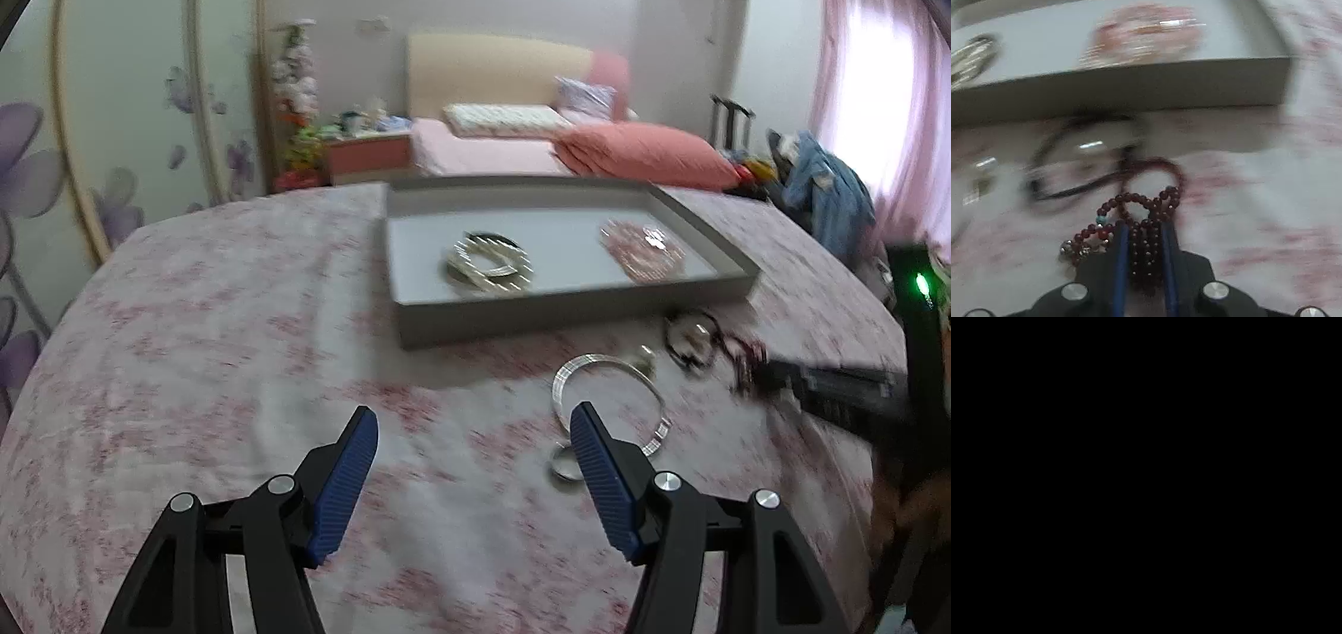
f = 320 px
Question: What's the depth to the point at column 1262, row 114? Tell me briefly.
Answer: It's 17.5 cm away.

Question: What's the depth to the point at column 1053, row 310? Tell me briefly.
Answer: It's 6.9 cm away.

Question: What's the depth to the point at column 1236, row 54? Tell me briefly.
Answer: It's 21.2 cm away.

